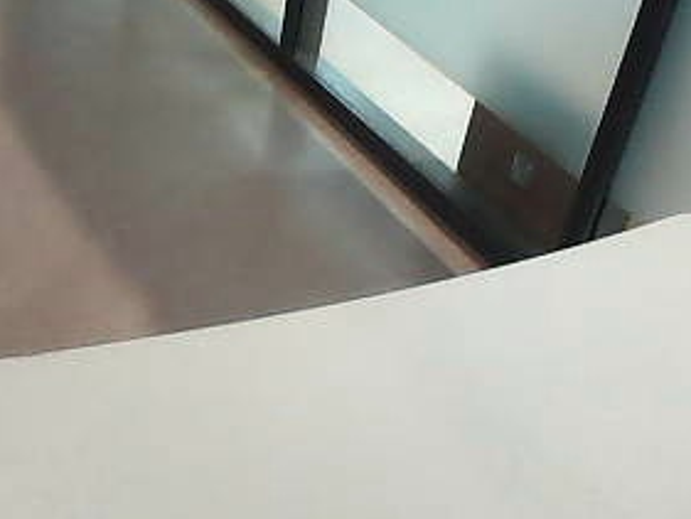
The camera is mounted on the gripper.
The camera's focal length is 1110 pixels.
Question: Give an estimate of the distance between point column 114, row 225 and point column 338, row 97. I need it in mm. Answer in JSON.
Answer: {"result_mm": 755}

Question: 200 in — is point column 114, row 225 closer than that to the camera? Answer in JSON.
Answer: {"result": true}

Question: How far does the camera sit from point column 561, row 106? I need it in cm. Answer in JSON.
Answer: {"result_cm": 198.9}

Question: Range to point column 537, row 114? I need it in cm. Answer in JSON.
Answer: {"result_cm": 204.1}

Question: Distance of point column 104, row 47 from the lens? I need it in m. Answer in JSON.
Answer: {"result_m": 2.730}

